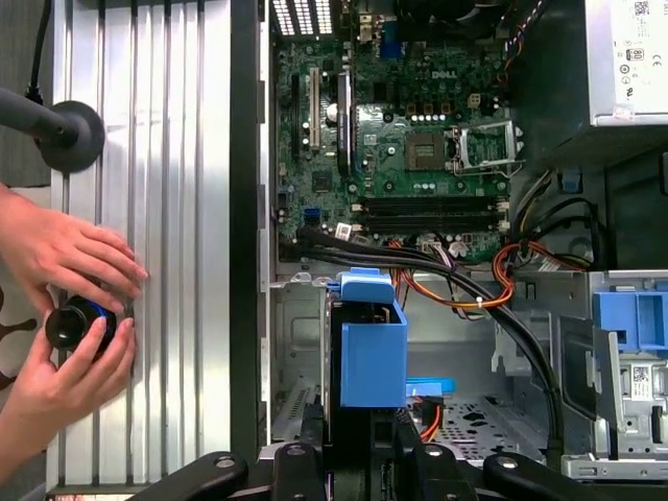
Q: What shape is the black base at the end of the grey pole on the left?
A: The base is round.
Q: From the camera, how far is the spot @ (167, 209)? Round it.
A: About 47 cm
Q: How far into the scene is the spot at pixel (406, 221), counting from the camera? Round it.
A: About 43 cm
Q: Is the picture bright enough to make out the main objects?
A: Yes, it's well lit
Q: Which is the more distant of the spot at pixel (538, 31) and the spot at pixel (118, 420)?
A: The spot at pixel (118, 420)
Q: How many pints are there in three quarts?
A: Six pints
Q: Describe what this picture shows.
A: An open Dell desktop computer with its motherboard and cables exposed, a black gripper holding a blue part at the bottom, and a person's hands around a dark round object on a ridged metal surface at the left.
